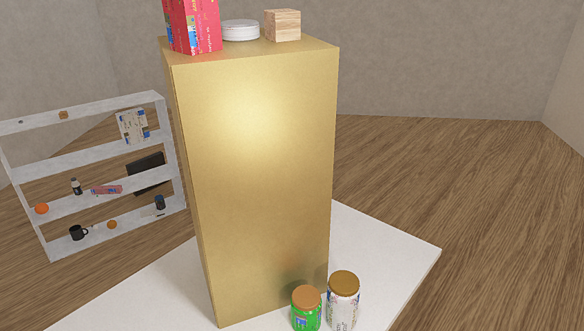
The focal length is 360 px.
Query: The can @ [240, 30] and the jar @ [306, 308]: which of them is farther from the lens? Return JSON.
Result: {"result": "jar"}
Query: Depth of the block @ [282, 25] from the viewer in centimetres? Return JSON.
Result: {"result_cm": 72.5}
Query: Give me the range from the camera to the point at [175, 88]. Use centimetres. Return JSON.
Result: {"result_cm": 61.1}
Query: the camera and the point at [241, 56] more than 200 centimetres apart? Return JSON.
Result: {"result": false}
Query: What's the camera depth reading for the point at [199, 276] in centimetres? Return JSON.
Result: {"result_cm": 109.6}
